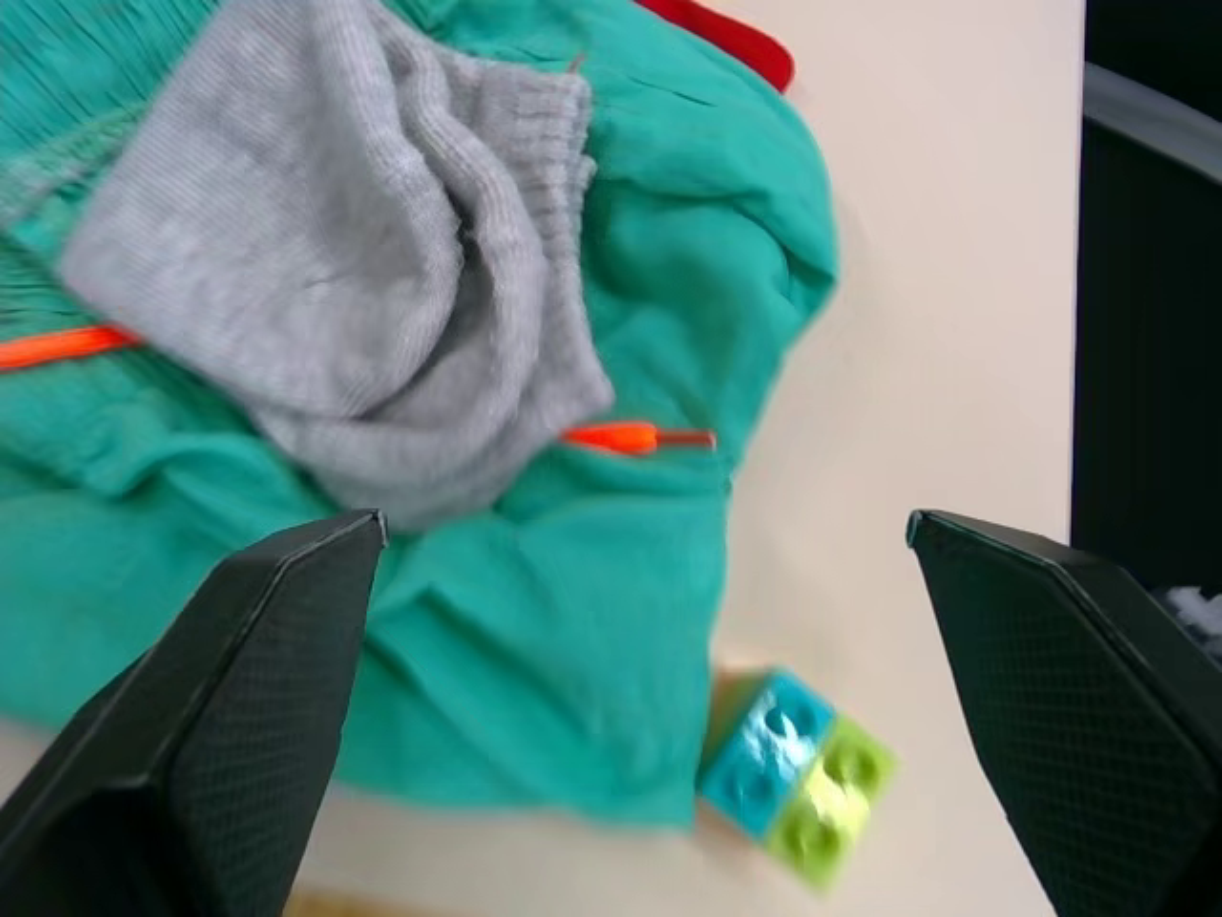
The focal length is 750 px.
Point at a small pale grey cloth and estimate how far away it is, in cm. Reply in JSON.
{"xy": [333, 220], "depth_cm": 14.3}
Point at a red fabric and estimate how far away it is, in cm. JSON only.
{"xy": [745, 42], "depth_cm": 22.7}
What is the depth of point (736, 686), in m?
0.177
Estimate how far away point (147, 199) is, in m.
0.142
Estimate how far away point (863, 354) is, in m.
0.221
